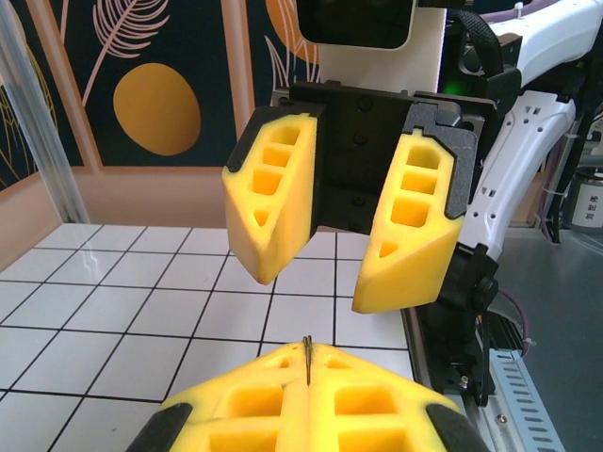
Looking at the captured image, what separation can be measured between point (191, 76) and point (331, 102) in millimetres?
623

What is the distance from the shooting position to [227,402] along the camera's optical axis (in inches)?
2.74

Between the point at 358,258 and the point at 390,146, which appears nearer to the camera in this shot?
the point at 390,146

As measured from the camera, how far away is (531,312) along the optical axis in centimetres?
54.7

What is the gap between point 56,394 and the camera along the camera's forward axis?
0.45 m

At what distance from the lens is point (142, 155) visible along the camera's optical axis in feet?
2.58

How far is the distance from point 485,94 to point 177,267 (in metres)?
0.57

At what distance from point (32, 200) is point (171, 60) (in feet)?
1.37

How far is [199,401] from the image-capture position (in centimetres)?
6.5

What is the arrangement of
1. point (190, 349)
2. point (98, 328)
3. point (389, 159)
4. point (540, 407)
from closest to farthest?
point (389, 159) < point (540, 407) < point (190, 349) < point (98, 328)

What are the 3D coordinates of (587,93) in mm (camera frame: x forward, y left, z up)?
(398, -311, 145)

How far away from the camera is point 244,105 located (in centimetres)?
71.1

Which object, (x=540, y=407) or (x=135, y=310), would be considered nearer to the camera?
(x=540, y=407)

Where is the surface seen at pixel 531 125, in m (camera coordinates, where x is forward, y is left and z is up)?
(0.406, -0.255, 0.113)

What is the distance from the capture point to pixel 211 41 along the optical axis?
25.91 inches

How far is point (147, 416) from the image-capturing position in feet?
1.39

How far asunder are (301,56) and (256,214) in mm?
615
